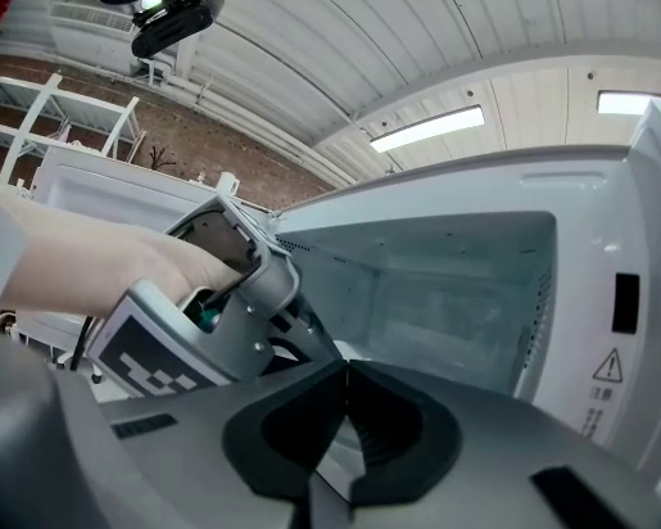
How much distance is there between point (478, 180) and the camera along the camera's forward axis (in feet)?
0.231

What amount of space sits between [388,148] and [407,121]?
387 mm

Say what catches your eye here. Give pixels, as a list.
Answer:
- microwave (449, 280)

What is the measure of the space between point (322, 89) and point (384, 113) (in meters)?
0.656

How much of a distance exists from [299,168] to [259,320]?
2729 millimetres

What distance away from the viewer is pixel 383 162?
2404mm

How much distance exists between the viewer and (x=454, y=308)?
28.7cm

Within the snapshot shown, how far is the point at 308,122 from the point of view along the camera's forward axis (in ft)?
6.633

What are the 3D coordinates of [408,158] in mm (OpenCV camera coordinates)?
(981, -1364, 2177)

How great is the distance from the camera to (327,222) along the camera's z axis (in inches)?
6.08

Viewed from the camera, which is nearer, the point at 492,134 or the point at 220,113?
the point at 492,134

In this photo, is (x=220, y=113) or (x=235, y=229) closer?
(x=235, y=229)

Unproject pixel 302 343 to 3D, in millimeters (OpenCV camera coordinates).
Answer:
(-21, 57, 135)

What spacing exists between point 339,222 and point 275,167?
252.7cm

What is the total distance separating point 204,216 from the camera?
141 millimetres

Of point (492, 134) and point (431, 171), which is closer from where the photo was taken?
point (431, 171)

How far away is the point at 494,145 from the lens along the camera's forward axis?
1.438 metres

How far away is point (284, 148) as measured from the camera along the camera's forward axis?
2.087m
